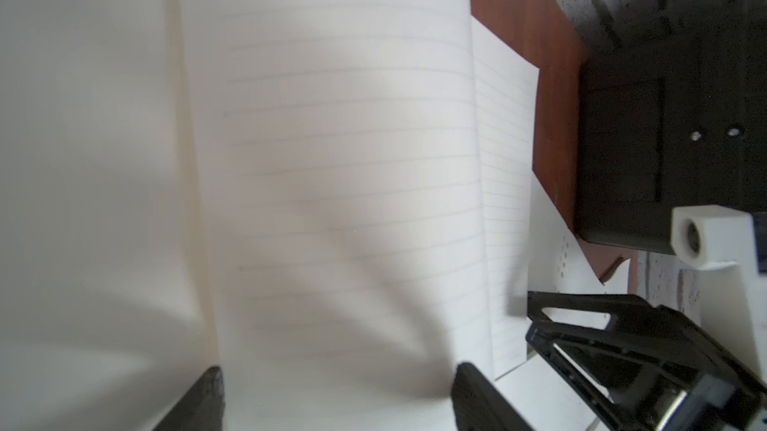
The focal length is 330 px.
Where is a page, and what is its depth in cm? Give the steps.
Location: (507, 76)
Opposite edges: (504, 43), (525, 358)
Apparent size = sqrt((525 - 504)**2 + (358 - 43)**2) = 316 px
True size ~ 22.7 cm
Distance from the camera = focal length * true size / apparent size = 330 * 22.7 / 316 = 23.7 cm
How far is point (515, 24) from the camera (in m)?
0.24
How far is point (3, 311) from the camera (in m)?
0.07
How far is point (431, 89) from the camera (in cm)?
9.4
